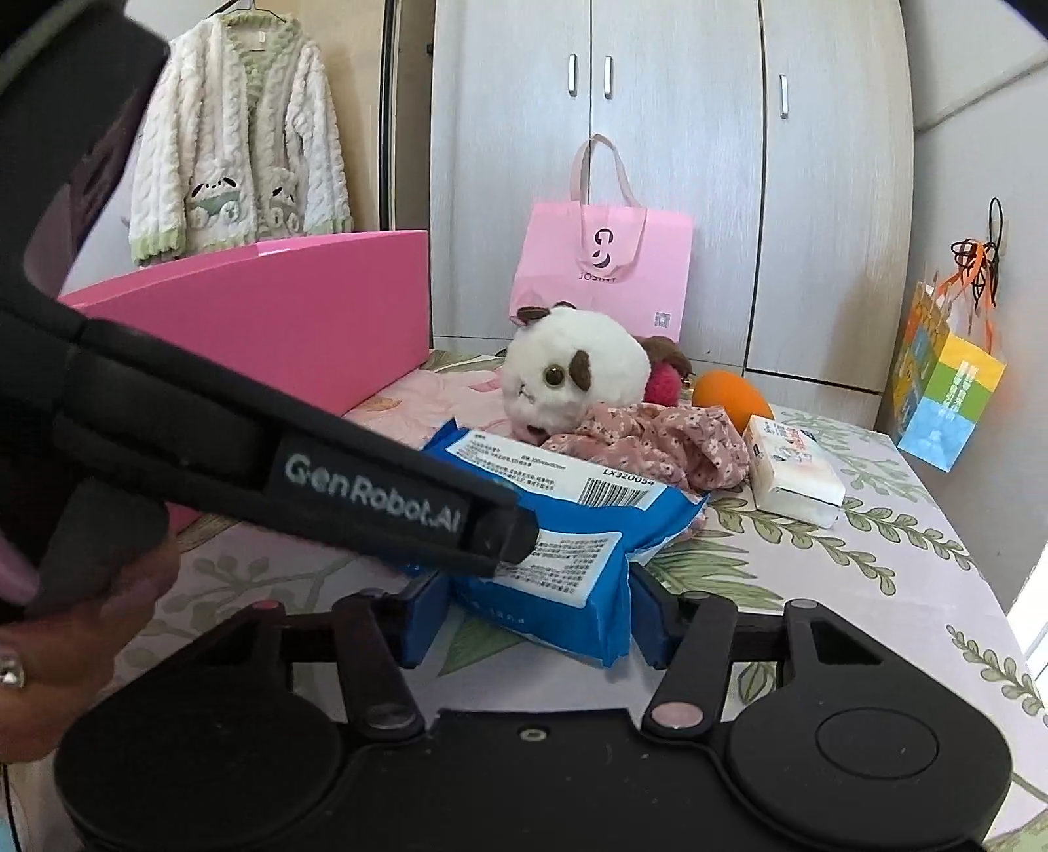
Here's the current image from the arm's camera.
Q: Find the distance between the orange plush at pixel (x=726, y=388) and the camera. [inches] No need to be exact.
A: 11
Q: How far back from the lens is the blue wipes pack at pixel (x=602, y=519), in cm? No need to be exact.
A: 15
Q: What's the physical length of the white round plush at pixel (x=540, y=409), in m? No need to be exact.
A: 0.08
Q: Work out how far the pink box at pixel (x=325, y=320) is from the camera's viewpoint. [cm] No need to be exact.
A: 26
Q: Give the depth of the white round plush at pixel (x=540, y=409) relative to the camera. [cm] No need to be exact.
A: 24
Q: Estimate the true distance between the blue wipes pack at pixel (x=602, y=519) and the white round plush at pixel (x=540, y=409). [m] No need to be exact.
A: 0.10
